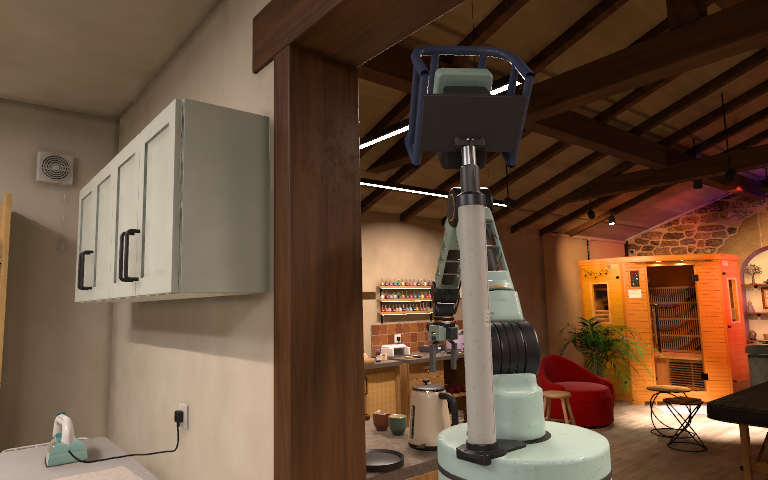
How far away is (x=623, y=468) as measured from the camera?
14.143 ft

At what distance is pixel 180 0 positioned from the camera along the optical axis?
1.843 m

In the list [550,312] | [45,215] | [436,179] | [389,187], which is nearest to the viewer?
[45,215]

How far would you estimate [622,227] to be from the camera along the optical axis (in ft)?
25.989

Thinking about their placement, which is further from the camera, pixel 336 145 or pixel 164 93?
pixel 164 93

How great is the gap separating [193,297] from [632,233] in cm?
798.7

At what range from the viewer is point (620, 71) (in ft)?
9.232

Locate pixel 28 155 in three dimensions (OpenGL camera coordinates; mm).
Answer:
(-1806, 429, -2684)

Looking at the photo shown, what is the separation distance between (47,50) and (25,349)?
142.9 centimetres

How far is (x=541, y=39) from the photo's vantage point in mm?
3464

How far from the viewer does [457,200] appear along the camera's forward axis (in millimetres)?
1035

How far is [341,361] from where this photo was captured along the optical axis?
4.631 ft

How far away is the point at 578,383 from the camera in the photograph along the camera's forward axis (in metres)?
6.063

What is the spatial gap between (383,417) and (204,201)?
117.5cm

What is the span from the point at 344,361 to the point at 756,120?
220.73 inches

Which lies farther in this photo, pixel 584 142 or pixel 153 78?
pixel 584 142

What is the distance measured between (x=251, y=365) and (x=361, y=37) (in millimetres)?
955

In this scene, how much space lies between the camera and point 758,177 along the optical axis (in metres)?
7.176

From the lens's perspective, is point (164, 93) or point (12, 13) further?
point (164, 93)

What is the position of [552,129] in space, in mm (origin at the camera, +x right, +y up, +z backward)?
(1285, 842, -4027)

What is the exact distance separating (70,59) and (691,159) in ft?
18.866

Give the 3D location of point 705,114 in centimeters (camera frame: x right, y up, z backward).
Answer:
(306.3, 119.6, -503.2)

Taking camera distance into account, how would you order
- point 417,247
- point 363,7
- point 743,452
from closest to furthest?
point 363,7 → point 743,452 → point 417,247
